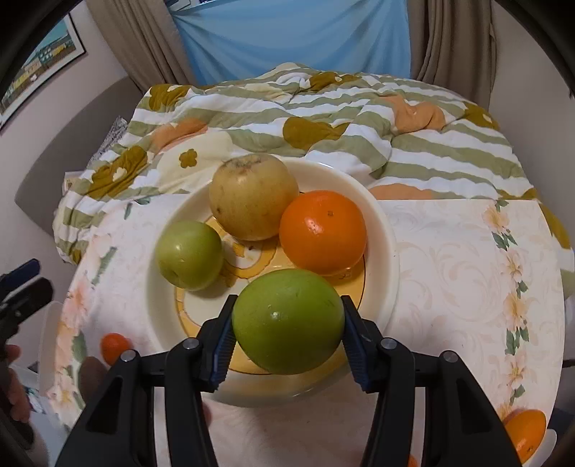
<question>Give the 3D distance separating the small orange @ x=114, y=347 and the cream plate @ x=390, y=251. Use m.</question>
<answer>0.25</answer>
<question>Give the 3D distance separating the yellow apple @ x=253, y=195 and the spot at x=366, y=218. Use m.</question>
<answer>0.08</answer>
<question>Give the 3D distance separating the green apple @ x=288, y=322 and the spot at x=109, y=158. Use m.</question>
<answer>1.11</answer>
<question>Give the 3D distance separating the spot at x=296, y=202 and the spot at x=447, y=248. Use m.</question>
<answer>0.14</answer>
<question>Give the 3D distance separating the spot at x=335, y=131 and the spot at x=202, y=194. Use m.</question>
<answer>0.44</answer>
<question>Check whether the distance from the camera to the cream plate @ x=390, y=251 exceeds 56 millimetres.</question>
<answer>Yes</answer>
